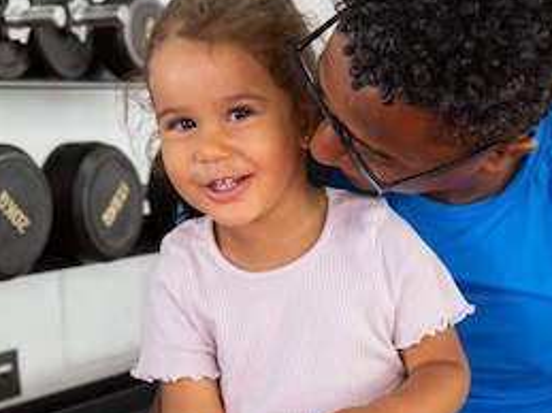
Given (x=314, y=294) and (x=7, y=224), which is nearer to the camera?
(x=314, y=294)

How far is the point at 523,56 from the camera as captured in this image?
1.03m

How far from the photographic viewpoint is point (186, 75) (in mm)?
1171

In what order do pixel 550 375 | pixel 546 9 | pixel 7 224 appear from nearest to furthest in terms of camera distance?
pixel 546 9 < pixel 550 375 < pixel 7 224

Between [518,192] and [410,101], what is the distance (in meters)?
0.22

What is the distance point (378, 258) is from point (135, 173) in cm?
154

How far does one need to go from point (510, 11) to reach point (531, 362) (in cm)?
37

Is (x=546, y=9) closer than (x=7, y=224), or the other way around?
(x=546, y=9)

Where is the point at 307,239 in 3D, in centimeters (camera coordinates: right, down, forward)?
(3, 3, 121)

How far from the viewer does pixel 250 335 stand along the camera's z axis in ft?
3.80

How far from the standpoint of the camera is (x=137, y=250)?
8.94 ft

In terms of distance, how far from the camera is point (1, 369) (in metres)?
2.91

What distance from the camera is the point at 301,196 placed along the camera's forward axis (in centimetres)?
122

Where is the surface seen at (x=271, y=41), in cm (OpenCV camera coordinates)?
(0, -15, 120)

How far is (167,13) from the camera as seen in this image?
4.02ft

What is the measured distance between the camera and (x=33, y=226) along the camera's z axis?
7.73 ft

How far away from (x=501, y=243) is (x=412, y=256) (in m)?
0.11

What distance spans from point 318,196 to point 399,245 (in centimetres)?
11

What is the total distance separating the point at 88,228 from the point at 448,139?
1.51 m

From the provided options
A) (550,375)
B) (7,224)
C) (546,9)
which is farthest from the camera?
(7,224)

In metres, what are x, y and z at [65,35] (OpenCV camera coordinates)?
(-0.42, -0.34, 2.63)

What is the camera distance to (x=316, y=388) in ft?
3.75
